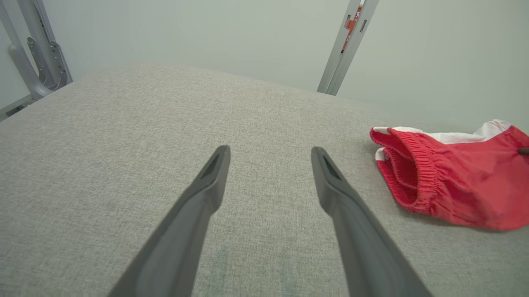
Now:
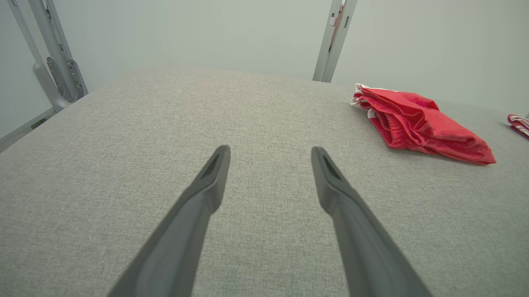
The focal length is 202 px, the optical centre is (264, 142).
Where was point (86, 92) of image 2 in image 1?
[69, 79]
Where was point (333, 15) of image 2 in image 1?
[349, 16]
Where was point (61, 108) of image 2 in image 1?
[40, 96]
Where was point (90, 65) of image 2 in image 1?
[75, 49]
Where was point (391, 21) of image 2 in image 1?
[412, 30]
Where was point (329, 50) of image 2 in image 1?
[340, 55]
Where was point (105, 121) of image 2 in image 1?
[49, 144]
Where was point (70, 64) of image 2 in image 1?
[53, 47]
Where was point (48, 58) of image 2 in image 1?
[29, 39]
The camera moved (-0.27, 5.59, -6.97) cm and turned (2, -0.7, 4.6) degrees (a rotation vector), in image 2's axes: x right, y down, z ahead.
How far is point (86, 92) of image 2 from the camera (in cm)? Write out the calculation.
In image 1: (69, 79)
Lens distortion: too large to triangulate
Estimated depth ~ 86.3 cm
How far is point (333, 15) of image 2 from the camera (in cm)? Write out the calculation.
In image 1: (349, 16)
Lens distortion: small
Without the rotation = (349, 16) rotated by (-2, 0.7, -4.6) degrees = (340, 19)
Disparity in x = 340 - 333 = 7 px, too small to triangulate
Estimated depth ~ 67.2 cm
